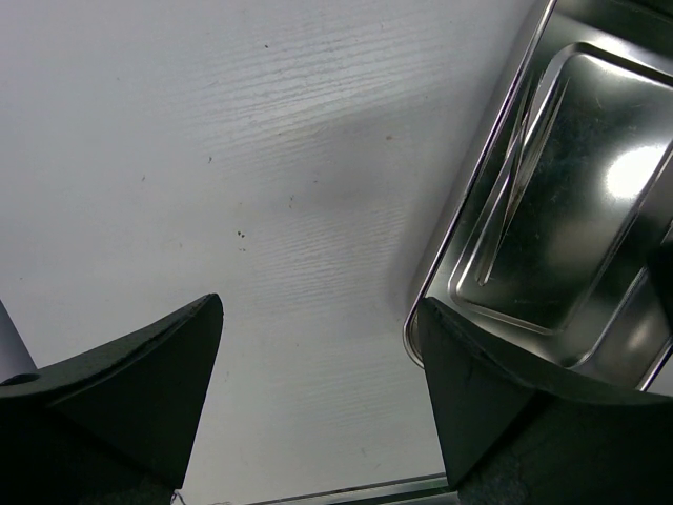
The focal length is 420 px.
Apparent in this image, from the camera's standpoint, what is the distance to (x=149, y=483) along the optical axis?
0.307ft

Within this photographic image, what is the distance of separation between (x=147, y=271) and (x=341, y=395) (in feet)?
0.538

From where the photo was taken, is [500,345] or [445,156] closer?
[500,345]

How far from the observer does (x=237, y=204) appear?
264 millimetres

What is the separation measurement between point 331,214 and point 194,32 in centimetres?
13.1

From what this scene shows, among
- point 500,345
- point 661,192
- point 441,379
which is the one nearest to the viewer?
point 500,345

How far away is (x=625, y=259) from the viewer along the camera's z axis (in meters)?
0.272

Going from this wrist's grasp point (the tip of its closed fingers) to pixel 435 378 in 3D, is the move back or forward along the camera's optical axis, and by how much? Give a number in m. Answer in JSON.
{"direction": "back", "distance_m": 0.025}

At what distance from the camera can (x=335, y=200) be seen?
263 millimetres

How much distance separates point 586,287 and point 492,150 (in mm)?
117

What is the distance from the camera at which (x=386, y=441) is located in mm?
323

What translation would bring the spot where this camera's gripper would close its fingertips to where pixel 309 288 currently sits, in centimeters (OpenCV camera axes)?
(-1.2, 0.4, 13.3)

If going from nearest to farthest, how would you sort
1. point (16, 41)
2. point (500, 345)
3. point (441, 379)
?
point (500, 345), point (441, 379), point (16, 41)

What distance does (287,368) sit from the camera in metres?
0.303

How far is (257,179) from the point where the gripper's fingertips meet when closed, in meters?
0.135

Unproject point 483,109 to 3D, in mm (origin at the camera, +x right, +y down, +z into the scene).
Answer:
(89, -88, 245)

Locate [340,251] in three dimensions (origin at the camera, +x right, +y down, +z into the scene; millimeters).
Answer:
(4, -4, 274)

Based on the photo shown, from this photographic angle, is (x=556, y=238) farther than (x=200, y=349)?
Yes

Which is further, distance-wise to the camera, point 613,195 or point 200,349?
point 613,195

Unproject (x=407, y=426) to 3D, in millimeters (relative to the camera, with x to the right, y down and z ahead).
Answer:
(56, 130, 318)

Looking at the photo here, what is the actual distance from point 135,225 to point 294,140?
0.119 m

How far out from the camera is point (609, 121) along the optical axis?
24.6 centimetres

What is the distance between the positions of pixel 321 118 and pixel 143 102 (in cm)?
10.7

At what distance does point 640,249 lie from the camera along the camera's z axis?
27.0 centimetres

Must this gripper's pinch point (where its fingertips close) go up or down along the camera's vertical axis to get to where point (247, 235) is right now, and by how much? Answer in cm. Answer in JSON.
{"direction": "up", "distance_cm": 3.2}

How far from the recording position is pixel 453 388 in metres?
0.105

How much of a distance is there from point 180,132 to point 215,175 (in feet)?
0.106
